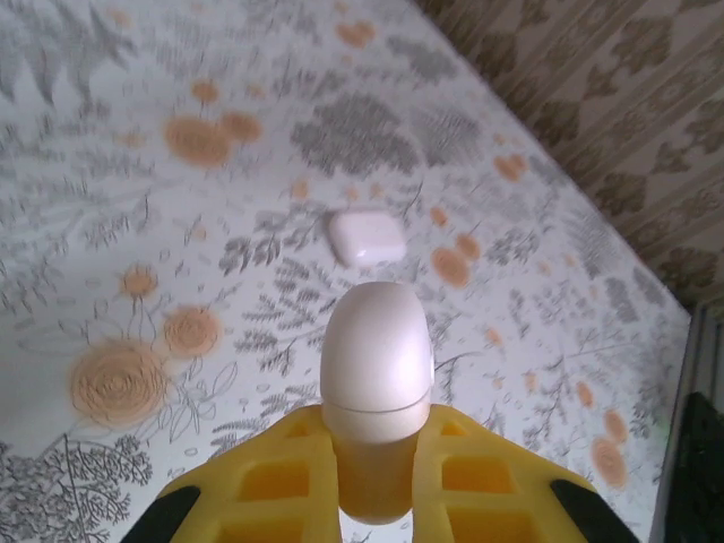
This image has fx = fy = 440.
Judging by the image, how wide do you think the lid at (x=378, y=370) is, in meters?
Something like 0.020 meters.

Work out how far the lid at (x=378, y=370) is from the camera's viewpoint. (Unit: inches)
Close to 2.9 inches.

